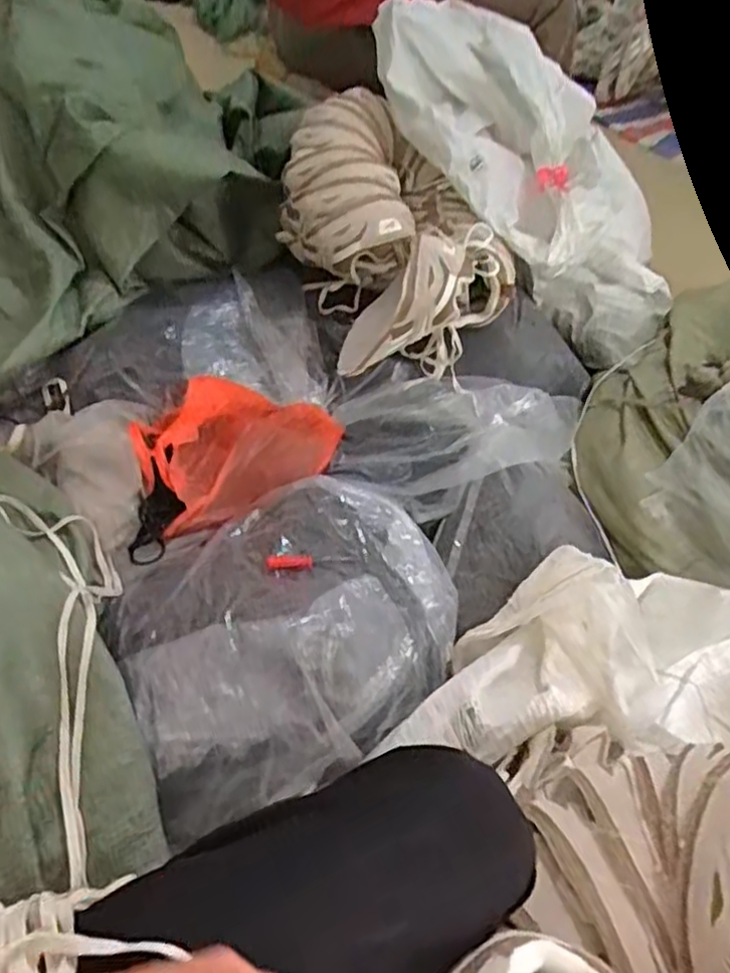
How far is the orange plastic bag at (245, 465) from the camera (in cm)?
89.4
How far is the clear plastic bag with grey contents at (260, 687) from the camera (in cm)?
74.5
